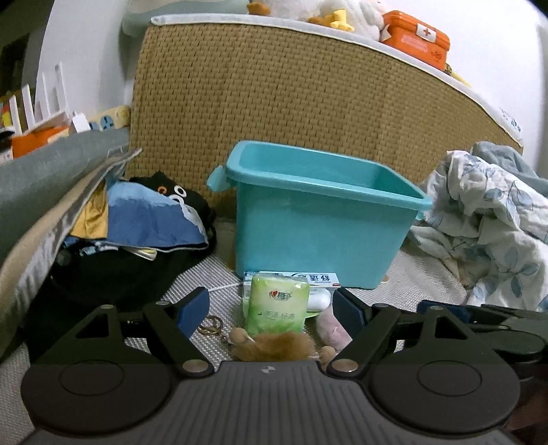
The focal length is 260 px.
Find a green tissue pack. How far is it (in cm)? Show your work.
Pixel: (277, 304)
Opposite edges: (248, 303), (306, 310)
Apparent size = sqrt((306 - 248)^2 + (310 - 303)^2) = 58 px
Actual size ≈ 5.5 cm
Depth = focal length * actual size / apparent size = 260 * 5.5 / 58 = 24.7 cm
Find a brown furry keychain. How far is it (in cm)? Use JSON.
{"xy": [274, 344], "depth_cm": 19.7}
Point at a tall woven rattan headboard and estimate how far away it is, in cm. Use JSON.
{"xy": [308, 113], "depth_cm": 47.4}
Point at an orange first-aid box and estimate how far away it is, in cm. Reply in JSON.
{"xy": [415, 34], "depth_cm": 42.5}
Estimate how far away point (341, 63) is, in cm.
43.6
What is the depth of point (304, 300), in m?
0.23
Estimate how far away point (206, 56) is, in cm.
41.3
